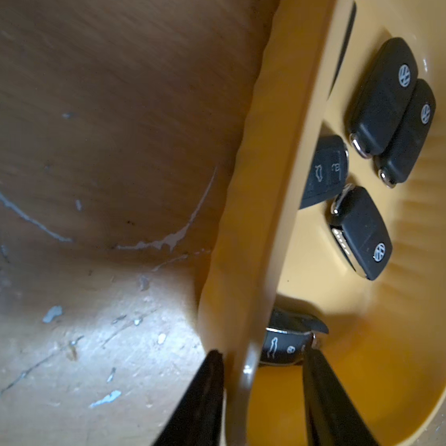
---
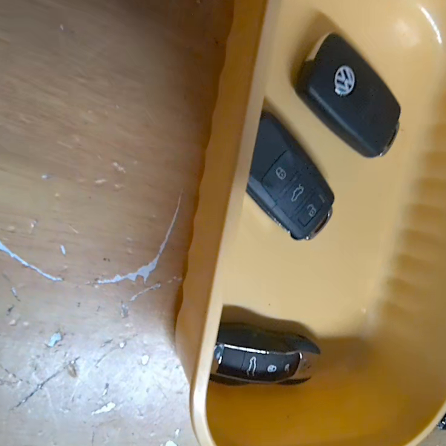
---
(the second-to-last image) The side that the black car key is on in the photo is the right.
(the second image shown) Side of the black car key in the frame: right.
